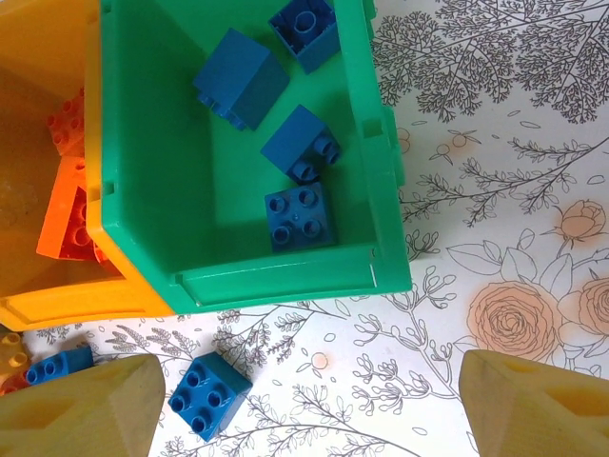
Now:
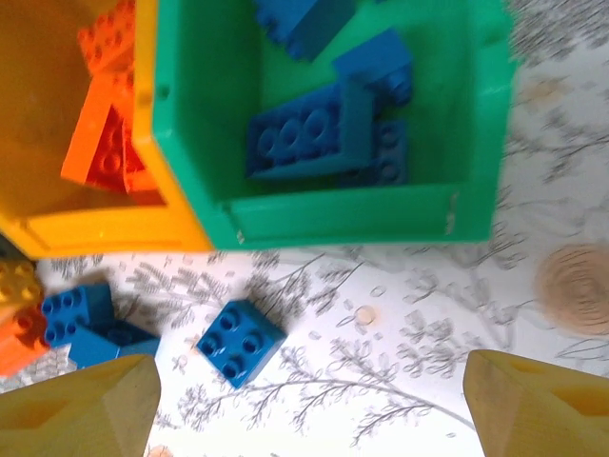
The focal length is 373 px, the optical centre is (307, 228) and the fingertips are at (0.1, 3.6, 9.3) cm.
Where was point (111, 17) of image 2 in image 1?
[76, 103]
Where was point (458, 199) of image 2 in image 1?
[375, 256]
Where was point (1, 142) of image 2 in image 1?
out of view
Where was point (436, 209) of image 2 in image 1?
[360, 266]
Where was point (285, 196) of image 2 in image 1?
[228, 265]
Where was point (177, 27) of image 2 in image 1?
[118, 130]
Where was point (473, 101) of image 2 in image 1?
[366, 180]
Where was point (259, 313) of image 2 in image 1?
[227, 364]
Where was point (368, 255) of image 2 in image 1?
[318, 304]
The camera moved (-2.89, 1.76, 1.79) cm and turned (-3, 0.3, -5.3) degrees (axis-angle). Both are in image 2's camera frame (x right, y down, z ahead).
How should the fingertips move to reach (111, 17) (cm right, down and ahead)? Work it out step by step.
Match in image 1: (76, 103)
Lens distortion: small
Corrected for the turn = (76, 103) rotated by (3, -0.3, 5.3) degrees = (82, 59)
Disparity in y = 59 − 17 = 42 px
Pixels from centre = 59 − 228 = -169 px
Depth = (focal length × move down − pixels from centre × move ahead) ÷ disparity = (373 × 1.76 − (-169) × 1.79) ÷ 42 = (656.48 − (-302.51)) ÷ 42 = 958.99 ÷ 42 = 22.8 cm
Right of the camera ≈ -12.1 cm
Down from the camera ≈ -13.1 cm
From the fingertips = (right, down, depth) − fingertips = (-12.1, -13.1, 22.8) − (0.1, 3.6, 9.3) = (-12.2, -16.7, 13.5) cm
Would the fingertips close on that exact spot? no
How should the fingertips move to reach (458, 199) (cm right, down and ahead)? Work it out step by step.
Match in image 1: (375, 256)
Lens distortion: small
Corrected for the turn = (375, 256) rotated by (3, -0.3, 5.3) degrees = (371, 242)
Disparity in x = 371 − 458 = -87 px
Pixels from centre = 371 − 307 = 64 px
Depth = (focal length × move right − pixels from centre × move ahead) ÷ disparity = (373 × (-2.89) − 64 × 1.79) ÷ (-87) = (-1077.97 − 114.56) ÷ (-87) = -1192.53 ÷ (-87) = 13.7 cm
Right of the camera = (x − centre x) × depth ÷ focal length = (458 − 307) × 13.7 ÷ 373 = 5.5 cm
Down from the camera = (y − centre y) × depth ÷ focal length = (199 − 228) × 13.7 ÷ 373 = -1.1 cm
From the fingertips = (right, down, depth) − fingertips = (5.5, -1.1, 13.7) − (0.1, 3.6, 9.3) = (5.4, -4.7, 4.4) cm
Would the fingertips close on that exact spot? no
